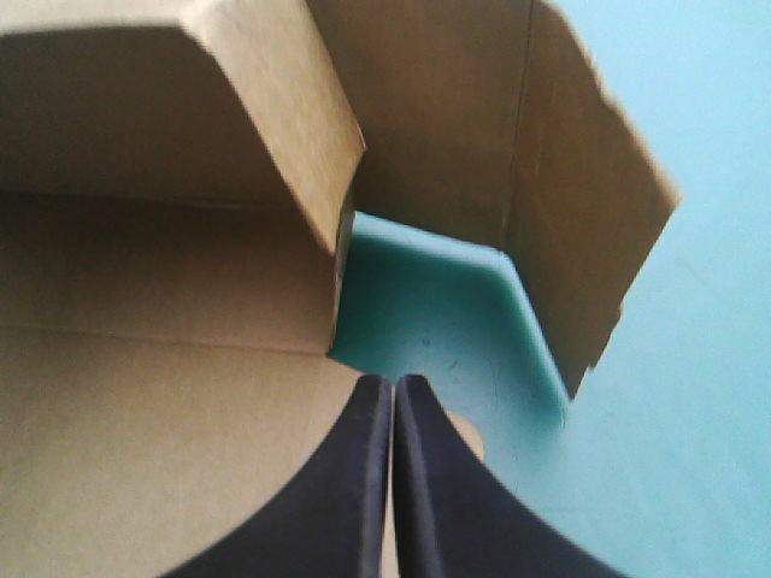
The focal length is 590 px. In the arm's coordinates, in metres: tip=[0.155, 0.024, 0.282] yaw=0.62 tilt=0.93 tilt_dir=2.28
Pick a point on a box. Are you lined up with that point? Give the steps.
Box: pixel (158, 313)
Where the gripper would land, going straight down: (430, 551)
Offset right in the picture ≈ -0.168 m
Offset up in the picture ≈ 0.136 m
Picture right, in the arm's axes = (cos(yaw), sin(yaw)) = (cos(0.62), sin(0.62)) = (0.814, 0.581)
Picture up, in the arm's axes = (-sin(yaw), cos(yaw)) = (-0.581, 0.814)
Move = offset right × picture right + offset up × picture up = -0.168 × (0.814, 0.581) + 0.136 × (-0.581, 0.814) = (-0.216, 0.013) m
Target = tip + move = (0.155, 0.024) + (-0.216, 0.013) = (-0.061, 0.037) m
Length of the move = √((-0.216)² + 0.013²) = 0.216 m
Lined up (within 0.02 m)? 0.216 ≥ 0.02, so no
